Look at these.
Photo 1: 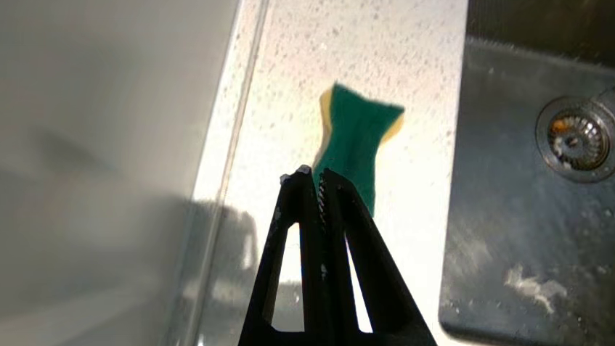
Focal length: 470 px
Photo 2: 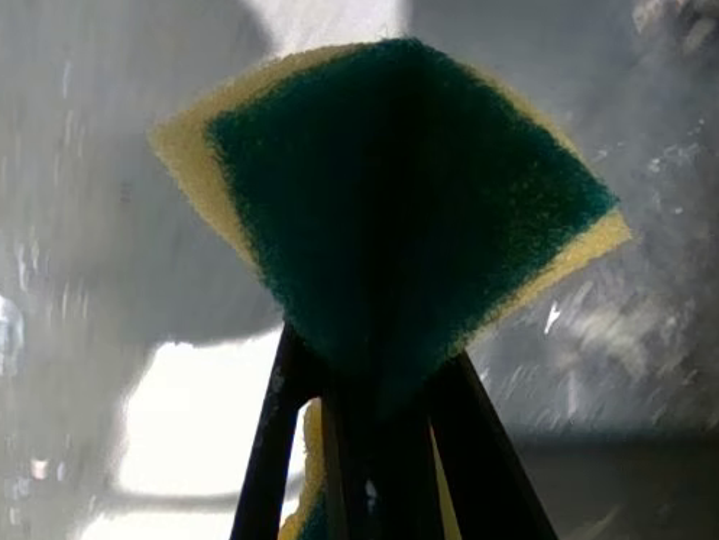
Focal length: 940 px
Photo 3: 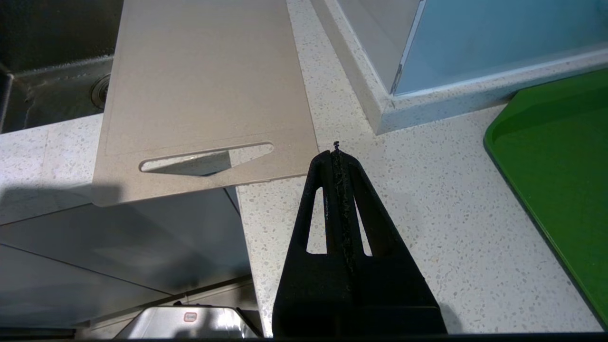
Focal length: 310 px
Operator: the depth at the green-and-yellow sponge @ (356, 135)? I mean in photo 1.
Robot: The camera is separated from the green-and-yellow sponge @ (356, 135) by 31.9 centimeters.
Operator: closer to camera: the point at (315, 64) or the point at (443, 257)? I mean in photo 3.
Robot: Looking at the point at (315, 64) and the point at (443, 257), what sits nearer the lens is the point at (443, 257).
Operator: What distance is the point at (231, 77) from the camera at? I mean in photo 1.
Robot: The distance from the camera to the point at (231, 77) comes out to 28.1 centimeters.
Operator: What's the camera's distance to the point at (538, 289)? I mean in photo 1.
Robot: From the lens, the point at (538, 289) is about 56.2 centimeters away.
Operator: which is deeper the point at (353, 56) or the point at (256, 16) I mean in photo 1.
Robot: Between the point at (353, 56) and the point at (256, 16), the one lying at greater depth is the point at (353, 56).
